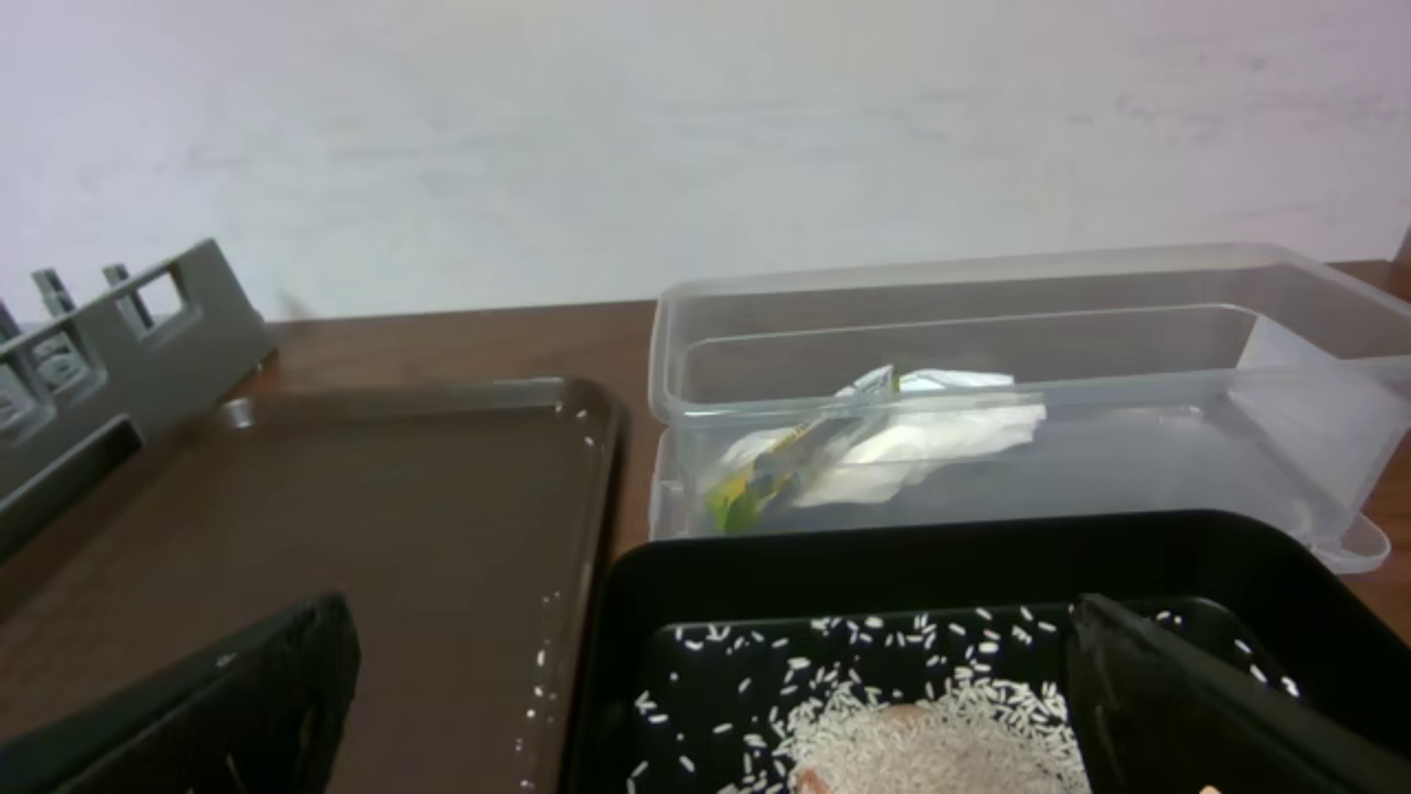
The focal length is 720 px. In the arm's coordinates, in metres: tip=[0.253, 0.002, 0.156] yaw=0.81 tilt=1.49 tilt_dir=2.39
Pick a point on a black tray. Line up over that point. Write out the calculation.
Black tray: pixel (1202, 565)
Spot straight below the gripper: below the image
Offset right in the image: about 0.188 m
Offset up in the image: about 0.152 m
Image right, in the arm's axes = (cos(yaw), sin(yaw)) = (cos(0.81), sin(0.81)) = (0.689, 0.724)
Image up, in the arm's axes = (-sin(yaw), cos(yaw)) = (-0.724, 0.689)
Move = offset right * image right + offset up * image up = 0.188 * (0.689, 0.724) + 0.152 * (-0.724, 0.689) = (0.019, 0.241) m
Goal = tip + move = (0.253, 0.002) + (0.019, 0.241) = (0.272, 0.243) m
Length of the move = sqrt(0.019^2 + 0.241^2) = 0.242 m
Already lined up (within 0.02 m)? 0.242 >= 0.02, so no
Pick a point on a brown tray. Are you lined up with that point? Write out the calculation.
Brown tray: pixel (413, 499)
Spot straight below the gripper: below the image
Offset right in the image: about -0.177 m
Offset up in the image: about 0.248 m
Image right, in the arm's axes = (cos(yaw), sin(yaw)) = (cos(0.81), sin(0.81)) = (0.689, 0.724)
Image up, in the arm's axes = (-sin(yaw), cos(yaw)) = (-0.724, 0.689)
Move = offset right * image right + offset up * image up = -0.177 * (0.689, 0.724) + 0.248 * (-0.724, 0.689) = (-0.302, 0.043) m
Goal = tip + move = (0.253, 0.002) + (-0.302, 0.043) = (-0.049, 0.045) m
Length of the move = sqrt((-0.302)^2 + 0.043^2) = 0.305 m
Lined up (within 0.02 m)? 0.305 >= 0.02, so no
